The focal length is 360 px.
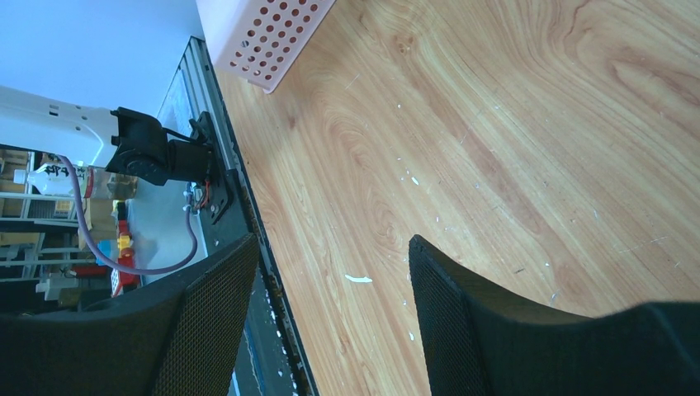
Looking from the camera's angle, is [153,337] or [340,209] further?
[340,209]

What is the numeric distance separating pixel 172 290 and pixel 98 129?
0.452 meters

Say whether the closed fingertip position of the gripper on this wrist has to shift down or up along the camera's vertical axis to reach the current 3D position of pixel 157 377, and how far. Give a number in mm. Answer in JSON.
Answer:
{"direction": "down", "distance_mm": 17}

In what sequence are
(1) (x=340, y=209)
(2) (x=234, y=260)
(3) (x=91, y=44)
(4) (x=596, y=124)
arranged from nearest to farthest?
(2) (x=234, y=260), (4) (x=596, y=124), (1) (x=340, y=209), (3) (x=91, y=44)

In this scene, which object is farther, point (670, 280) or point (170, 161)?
point (170, 161)

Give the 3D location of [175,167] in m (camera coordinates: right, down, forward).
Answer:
(-0.250, -0.041, 0.516)

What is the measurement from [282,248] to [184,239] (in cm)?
30.6

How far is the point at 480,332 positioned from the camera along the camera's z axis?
0.225 ft

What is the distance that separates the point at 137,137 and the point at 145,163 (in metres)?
0.036

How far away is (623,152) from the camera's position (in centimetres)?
19.5

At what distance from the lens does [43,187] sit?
794mm

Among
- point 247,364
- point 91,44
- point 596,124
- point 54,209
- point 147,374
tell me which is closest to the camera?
point 147,374

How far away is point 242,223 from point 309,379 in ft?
0.733

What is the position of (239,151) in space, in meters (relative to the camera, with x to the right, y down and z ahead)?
(-0.158, -0.066, 0.524)

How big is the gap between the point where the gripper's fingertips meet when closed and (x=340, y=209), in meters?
0.206

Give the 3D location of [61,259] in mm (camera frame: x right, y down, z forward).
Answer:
(-3310, 737, 4075)

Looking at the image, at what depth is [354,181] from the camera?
344mm

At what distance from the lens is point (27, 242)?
12.908ft

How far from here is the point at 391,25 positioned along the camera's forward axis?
0.328 metres

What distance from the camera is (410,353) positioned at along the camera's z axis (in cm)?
28.2

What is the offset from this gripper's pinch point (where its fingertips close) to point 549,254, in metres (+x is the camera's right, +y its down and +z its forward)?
(0.131, 0.017, 0.068)

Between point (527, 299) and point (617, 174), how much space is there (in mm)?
163

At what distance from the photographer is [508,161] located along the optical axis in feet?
0.790

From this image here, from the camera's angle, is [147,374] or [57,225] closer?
[147,374]

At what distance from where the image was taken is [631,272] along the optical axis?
0.618 feet

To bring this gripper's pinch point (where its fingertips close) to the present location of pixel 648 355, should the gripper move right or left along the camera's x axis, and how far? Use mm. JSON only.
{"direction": "right", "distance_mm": 36}

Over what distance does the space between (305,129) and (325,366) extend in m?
0.255
